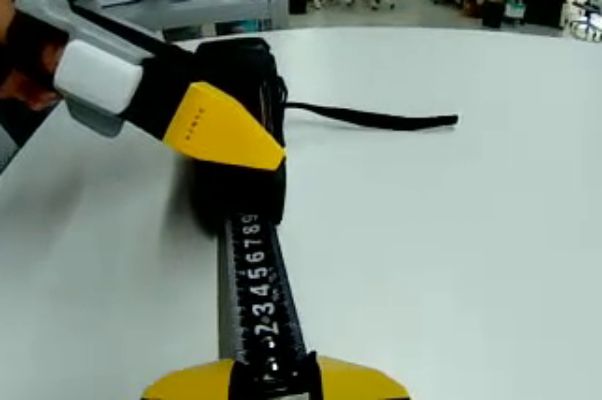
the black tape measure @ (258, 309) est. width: 2.5 centimetres
